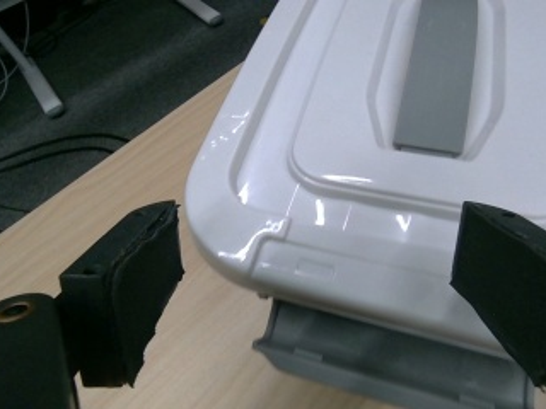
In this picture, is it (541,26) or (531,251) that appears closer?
(531,251)

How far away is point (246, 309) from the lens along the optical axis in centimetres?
25.0

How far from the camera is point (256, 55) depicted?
18.2cm

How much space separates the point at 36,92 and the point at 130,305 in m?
1.71

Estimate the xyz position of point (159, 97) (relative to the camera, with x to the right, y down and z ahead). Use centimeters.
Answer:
(-42.0, -39.6, 138.6)

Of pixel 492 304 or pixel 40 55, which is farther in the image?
pixel 40 55

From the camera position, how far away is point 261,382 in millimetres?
223

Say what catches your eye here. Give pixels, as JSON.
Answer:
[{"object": "grey latch", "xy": [384, 358]}]

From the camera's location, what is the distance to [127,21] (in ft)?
5.68

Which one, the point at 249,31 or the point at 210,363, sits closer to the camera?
the point at 210,363

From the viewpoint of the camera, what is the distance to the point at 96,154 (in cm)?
127.5

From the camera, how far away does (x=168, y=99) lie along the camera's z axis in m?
1.38

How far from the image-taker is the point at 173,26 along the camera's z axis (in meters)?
1.65

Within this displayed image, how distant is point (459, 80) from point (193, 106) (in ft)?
0.88

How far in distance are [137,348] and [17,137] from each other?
1.62 meters

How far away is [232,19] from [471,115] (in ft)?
5.44

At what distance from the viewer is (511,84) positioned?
0.16 m

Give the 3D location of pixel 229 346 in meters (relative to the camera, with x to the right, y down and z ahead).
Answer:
(-0.028, 0.091, 0.238)
